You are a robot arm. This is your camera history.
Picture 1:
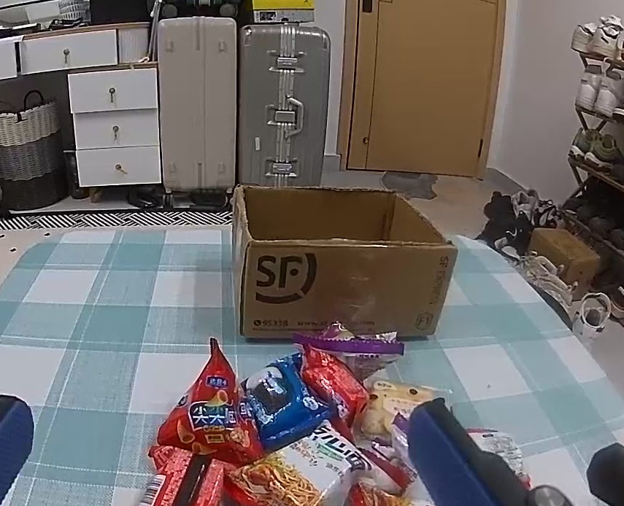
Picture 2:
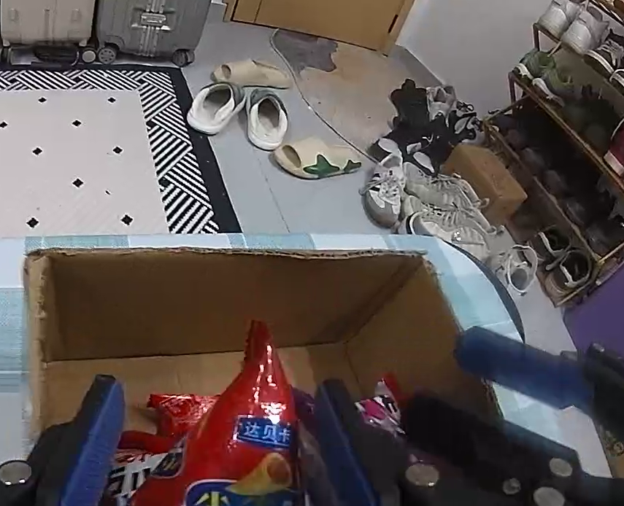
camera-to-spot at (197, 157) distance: 54in
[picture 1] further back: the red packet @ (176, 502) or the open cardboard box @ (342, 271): the open cardboard box
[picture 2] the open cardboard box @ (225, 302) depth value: 10in
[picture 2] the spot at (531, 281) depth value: 54in
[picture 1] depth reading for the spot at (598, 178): 77in
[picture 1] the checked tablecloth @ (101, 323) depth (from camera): 20in
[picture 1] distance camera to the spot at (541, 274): 69in
